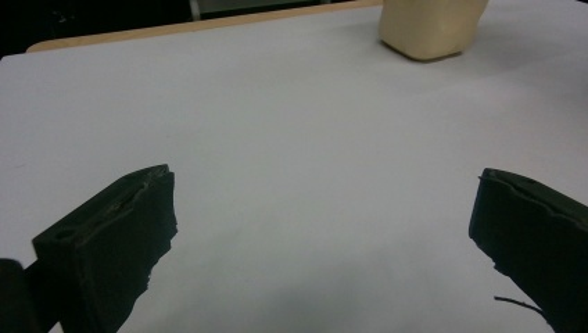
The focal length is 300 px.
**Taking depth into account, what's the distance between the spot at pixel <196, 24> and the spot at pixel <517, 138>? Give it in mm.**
About 433 millimetres apart.

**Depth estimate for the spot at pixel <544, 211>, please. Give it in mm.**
It's roughly 67 millimetres from the lens.

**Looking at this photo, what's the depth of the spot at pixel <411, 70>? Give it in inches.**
Depth: 12 inches.

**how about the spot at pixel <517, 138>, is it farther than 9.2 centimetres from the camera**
Yes.

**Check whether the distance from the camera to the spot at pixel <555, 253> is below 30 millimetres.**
No.

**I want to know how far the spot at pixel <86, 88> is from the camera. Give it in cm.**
Around 28 centimetres.

